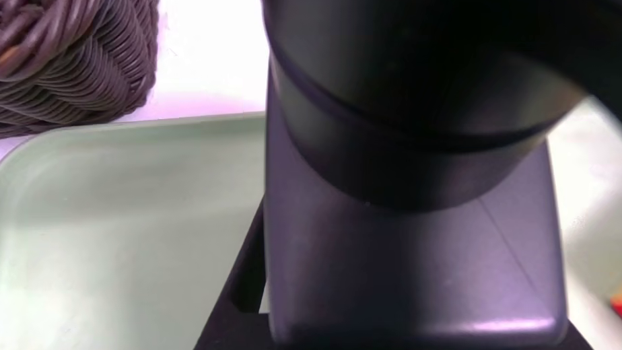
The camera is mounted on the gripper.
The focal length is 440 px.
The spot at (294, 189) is 11.3 cm above the table.
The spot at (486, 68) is 14.5 cm above the table.
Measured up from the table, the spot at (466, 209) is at 11.2 cm.
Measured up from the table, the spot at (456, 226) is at 11.1 cm.
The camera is 18.3 cm above the table.
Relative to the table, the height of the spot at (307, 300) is 11.0 cm.
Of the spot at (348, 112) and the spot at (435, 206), the spot at (435, 206) is lower.
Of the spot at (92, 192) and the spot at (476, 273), the spot at (92, 192) is lower.
